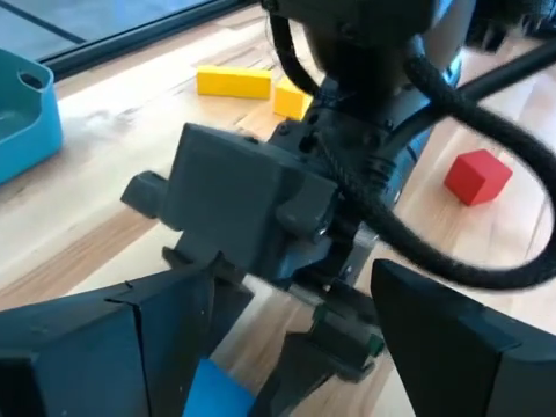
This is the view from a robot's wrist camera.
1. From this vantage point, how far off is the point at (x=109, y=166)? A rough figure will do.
The camera is 30 cm from the point at (x=109, y=166).
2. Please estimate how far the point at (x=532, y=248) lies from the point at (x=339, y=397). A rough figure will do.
Estimated: 19 cm.
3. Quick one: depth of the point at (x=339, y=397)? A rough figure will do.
About 20 cm.
